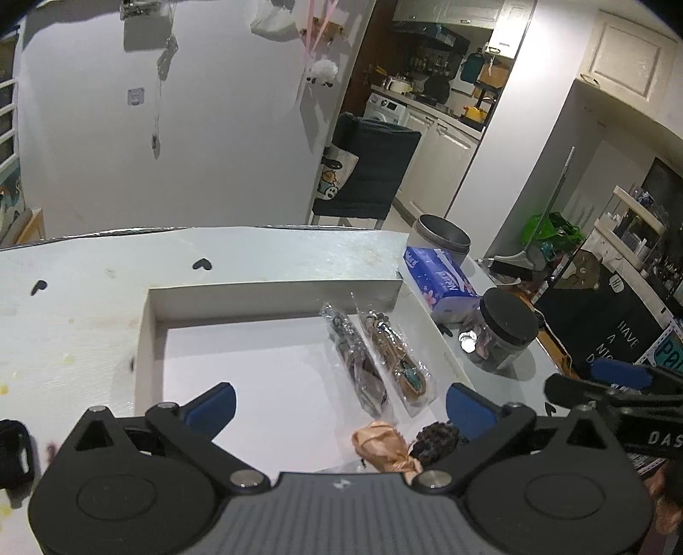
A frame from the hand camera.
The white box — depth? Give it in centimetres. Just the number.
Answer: 35.1
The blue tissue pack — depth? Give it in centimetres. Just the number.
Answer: 41.9
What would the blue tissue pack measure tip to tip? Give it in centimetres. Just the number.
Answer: 12.3
